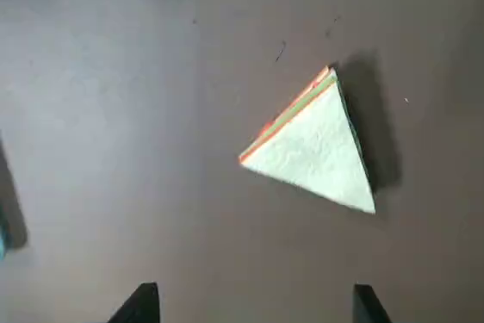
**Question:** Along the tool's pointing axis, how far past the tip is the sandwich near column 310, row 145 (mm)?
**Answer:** 161 mm

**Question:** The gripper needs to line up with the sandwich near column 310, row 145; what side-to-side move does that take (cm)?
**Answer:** 3.9 cm to the right

